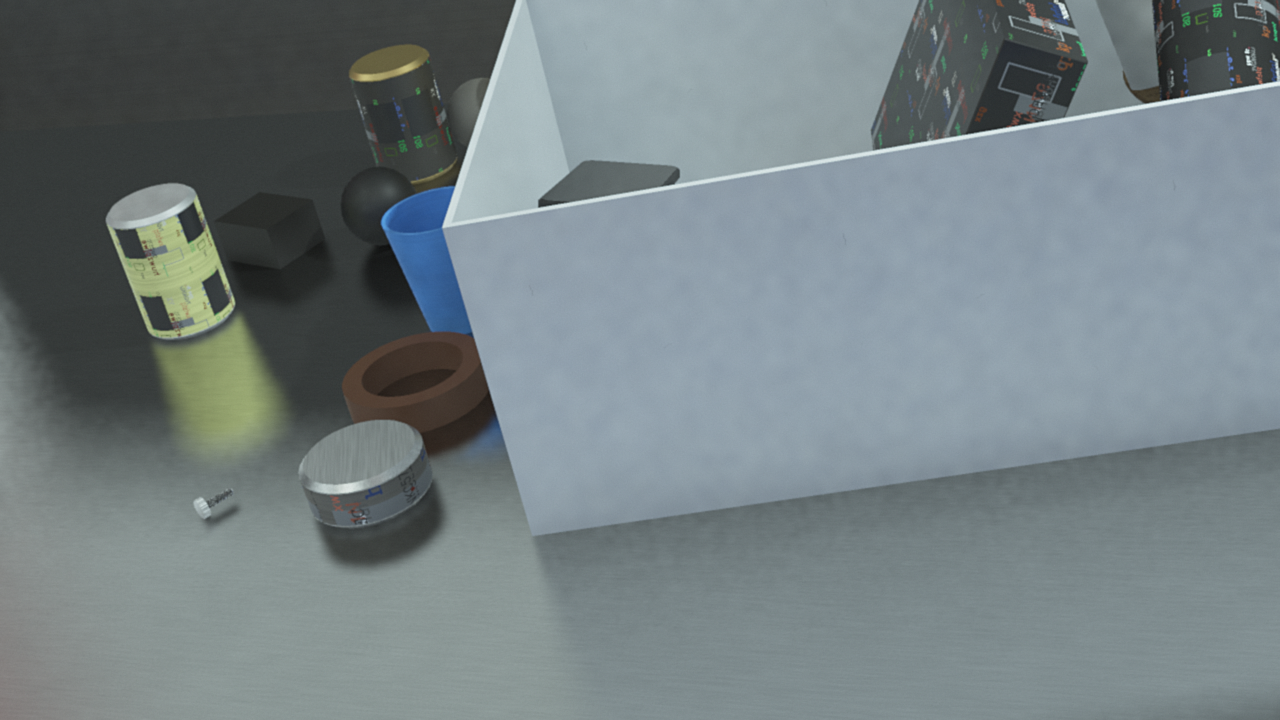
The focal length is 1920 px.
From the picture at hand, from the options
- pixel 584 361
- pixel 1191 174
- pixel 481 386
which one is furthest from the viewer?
pixel 481 386

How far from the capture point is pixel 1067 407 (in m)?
1.143

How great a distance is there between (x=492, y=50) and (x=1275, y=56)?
1089 millimetres

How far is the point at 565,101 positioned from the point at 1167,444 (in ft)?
1.844

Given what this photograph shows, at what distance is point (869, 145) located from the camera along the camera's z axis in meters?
1.492

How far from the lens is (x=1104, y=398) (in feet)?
3.735

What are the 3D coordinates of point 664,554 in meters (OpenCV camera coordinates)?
(0.015, 0.118, 1.164)

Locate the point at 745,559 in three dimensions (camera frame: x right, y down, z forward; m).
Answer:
(0.063, 0.119, 1.142)

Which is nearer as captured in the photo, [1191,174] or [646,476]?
[1191,174]

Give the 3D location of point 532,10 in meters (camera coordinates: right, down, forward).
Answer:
(-0.081, -0.264, 1.452)

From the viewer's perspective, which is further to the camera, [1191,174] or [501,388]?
[501,388]

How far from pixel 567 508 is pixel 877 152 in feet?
0.995

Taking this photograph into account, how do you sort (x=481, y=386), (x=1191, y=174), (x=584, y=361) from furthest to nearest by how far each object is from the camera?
(x=481, y=386)
(x=584, y=361)
(x=1191, y=174)

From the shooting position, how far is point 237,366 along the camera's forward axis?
4.942ft

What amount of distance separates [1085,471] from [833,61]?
445mm

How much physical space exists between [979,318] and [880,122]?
31.7 centimetres

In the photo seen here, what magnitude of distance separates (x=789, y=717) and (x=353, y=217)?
74.6 cm

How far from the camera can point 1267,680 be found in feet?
3.150

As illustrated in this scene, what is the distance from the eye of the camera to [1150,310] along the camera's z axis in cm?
110.7

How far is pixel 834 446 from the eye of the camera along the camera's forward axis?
1.166m

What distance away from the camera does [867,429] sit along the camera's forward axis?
1.158 m

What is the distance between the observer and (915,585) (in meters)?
1.086

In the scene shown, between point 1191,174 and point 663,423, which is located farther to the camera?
point 663,423
